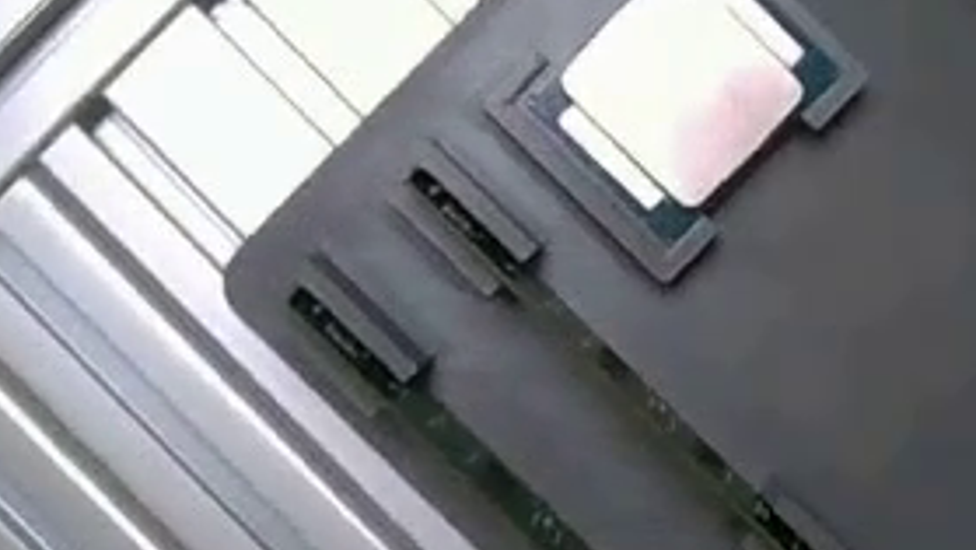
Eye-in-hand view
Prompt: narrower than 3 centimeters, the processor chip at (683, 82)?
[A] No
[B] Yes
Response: A

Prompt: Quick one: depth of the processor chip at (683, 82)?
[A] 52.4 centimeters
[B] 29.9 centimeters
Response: B

